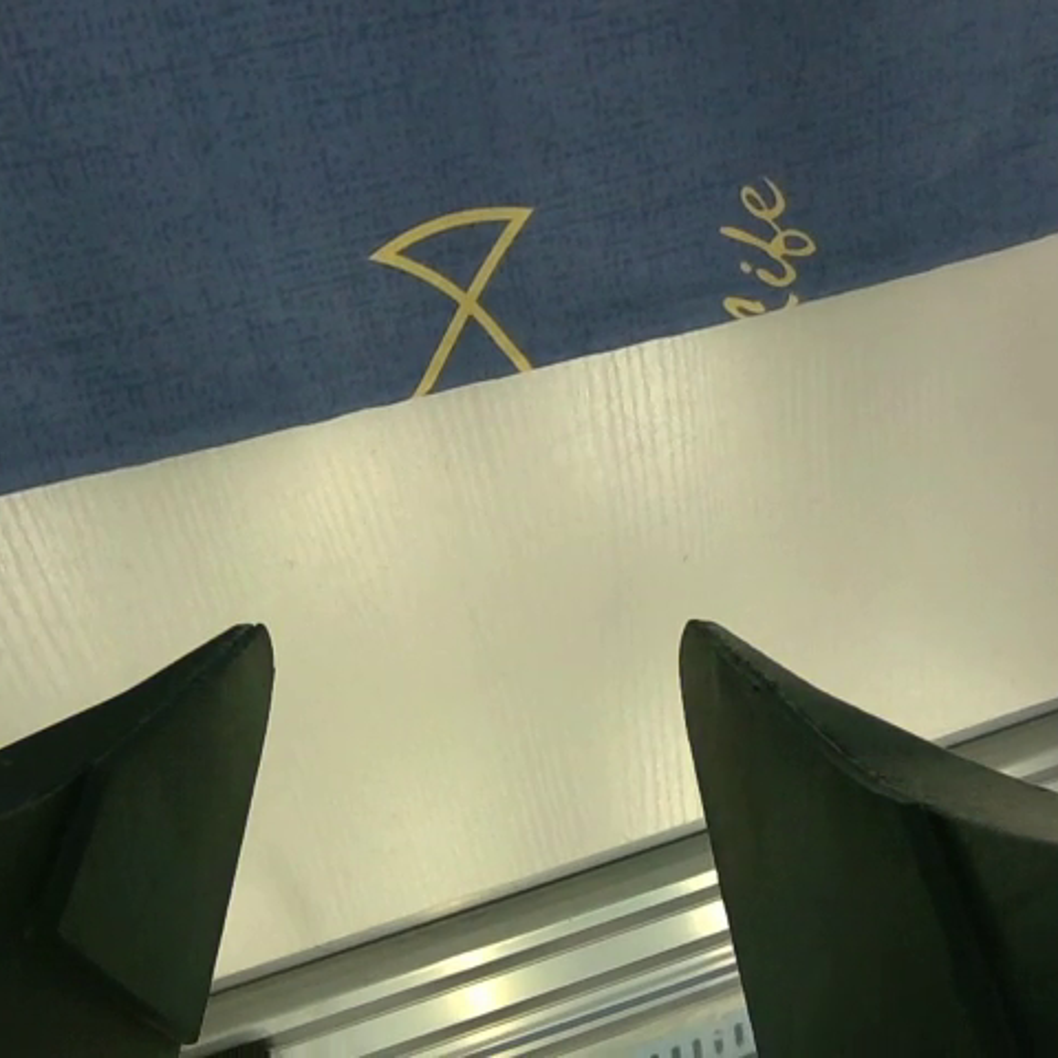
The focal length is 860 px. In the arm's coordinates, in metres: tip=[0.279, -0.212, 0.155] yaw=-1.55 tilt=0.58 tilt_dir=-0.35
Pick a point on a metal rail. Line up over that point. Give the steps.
Metal rail: at (633, 946)
Going straight down, the gripper lands at: (377, 450)
Offset right in the image ≈ 0.108 m
Offset up in the image ≈ -0.238 m
Image right, in the arm's axes = (cos(yaw), sin(yaw)) = (cos(-1.55), sin(-1.55)) = (0.021, -1.000)
Image up, in the arm's axes = (-sin(yaw), cos(yaw)) = (1.000, 0.021)
Move = offset right · image right + offset up · image up = 0.108 · (0.021, -1.000) + (-0.238) · (1.000, 0.021) = (-0.236, -0.113) m
New position = tip + move = (0.279, -0.212) + (-0.236, -0.113) = (0.043, -0.325) m
Length of the move = √((-0.236)² + (-0.113)²) = 0.262 m
Already lined up (within 0.02 m)? 0.262 ≥ 0.02, so no
